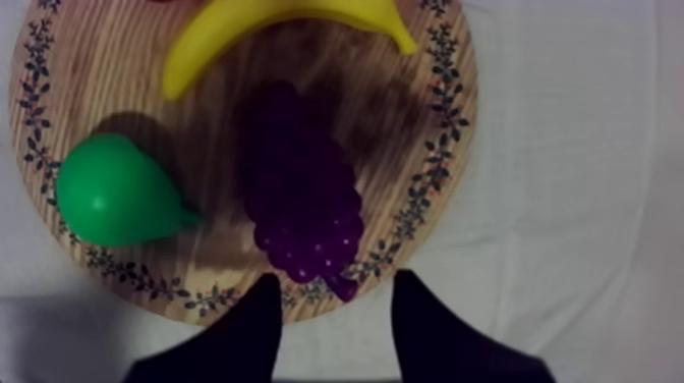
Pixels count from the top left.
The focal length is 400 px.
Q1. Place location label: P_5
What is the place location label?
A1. P_5

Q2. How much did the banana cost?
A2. Can't tell from the photo.

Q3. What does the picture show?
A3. A toy banana, a green pear-shaped toy and purple toy grapes sit on a round wooden board, with dark gripper fingers at the bottom edge.

Q4. Depth estimate for the spot at pixel (382, 195), please. Roughly is fine.
A4. ~25 cm

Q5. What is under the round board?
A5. A white cloth.

